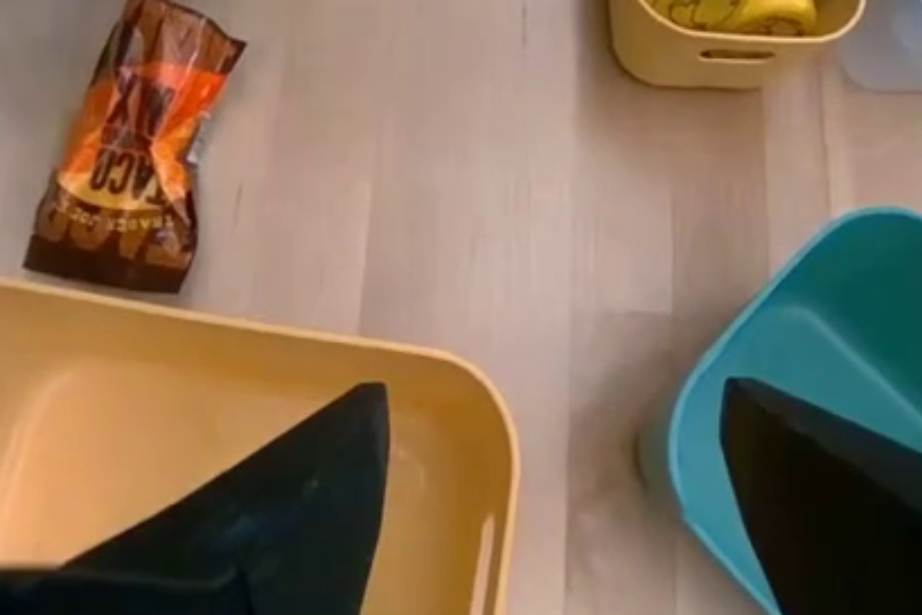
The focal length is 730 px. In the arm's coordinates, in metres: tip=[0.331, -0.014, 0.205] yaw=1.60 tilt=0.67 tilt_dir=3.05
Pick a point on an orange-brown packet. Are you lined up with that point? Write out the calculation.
Orange-brown packet: at (131, 143)
Spot straight below the gripper: (463, 487)
Error right in the picture ≈ -0.142 m
Error up in the picture ≈ 0.139 m
Picture right, in the arm's axes = (cos(yaw), sin(yaw)) = (cos(1.60), sin(1.60)) = (-0.029, 1.000)
Picture up, in the arm's axes = (-sin(yaw), cos(yaw)) = (-1.000, -0.029)
Move = error right × picture right + error up × picture up = -0.142 × (-0.029, 1.000) + 0.139 × (-1.000, -0.029) = (-0.135, -0.146) m
Target = tip + move = (0.331, -0.014) + (-0.135, -0.146) = (0.196, -0.160) m
Length of the move = √((-0.135)² + (-0.146)²) = 0.199 m
Lined up (within 0.02 m)? 0.199 ≥ 0.02, so no
